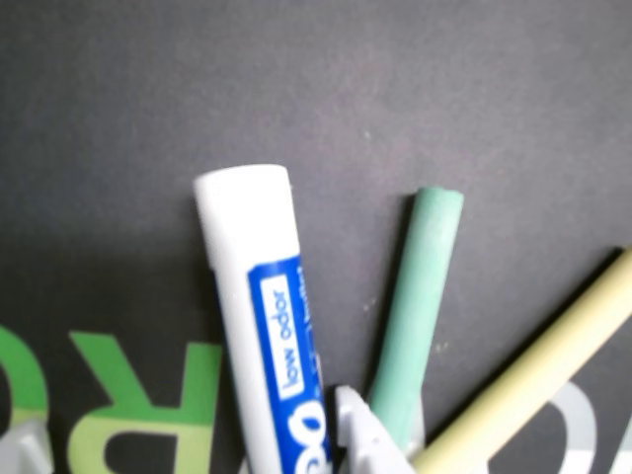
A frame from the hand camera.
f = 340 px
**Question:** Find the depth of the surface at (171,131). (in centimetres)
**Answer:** Roughly 8 cm.

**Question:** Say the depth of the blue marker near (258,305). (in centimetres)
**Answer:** Roughly 6 cm.

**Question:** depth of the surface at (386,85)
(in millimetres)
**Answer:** Roughly 79 mm.

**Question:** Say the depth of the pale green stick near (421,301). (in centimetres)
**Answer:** Roughly 7 cm.

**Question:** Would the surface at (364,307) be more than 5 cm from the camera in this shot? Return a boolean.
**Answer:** True

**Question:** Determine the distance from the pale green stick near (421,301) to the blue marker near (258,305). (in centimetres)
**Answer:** Roughly 4 cm.

